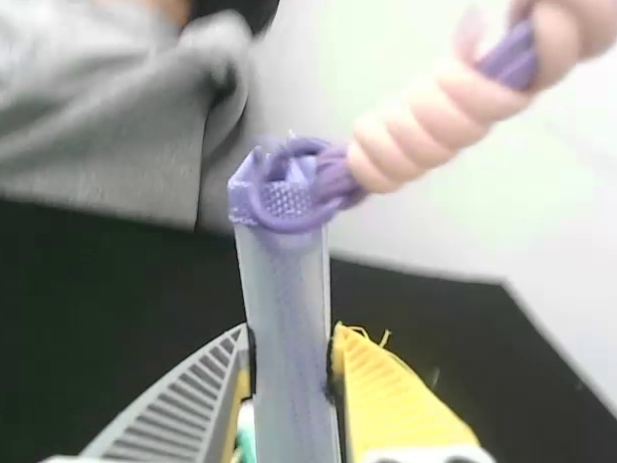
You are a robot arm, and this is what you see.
Prompt: How far into the scene is the spot at column 394, row 48, counting from the camera in mm? Format: JSON
Response: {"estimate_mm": 872}

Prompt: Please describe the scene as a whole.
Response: A gripper with one grey jaw and one yellow jaw holds a pale, upright item, to which a purple loop and a peach-coloured coiled cord are attached. Beyond it lie a black surface and a bright, whitish background. Grey fabric is visible at the upper left.

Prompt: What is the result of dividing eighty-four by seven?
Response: Eighty-four divided by seven equals twelve.

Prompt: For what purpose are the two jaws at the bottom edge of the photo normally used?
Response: Gripping and holding objects

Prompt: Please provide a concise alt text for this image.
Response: A gripper holds a pale, narrow item with a twisted cord attached to its top, above a black surface.

Prompt: how about the spot at column 30, row 137, is it farther than 700 mm from the camera
Format: JSON
Response: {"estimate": false}

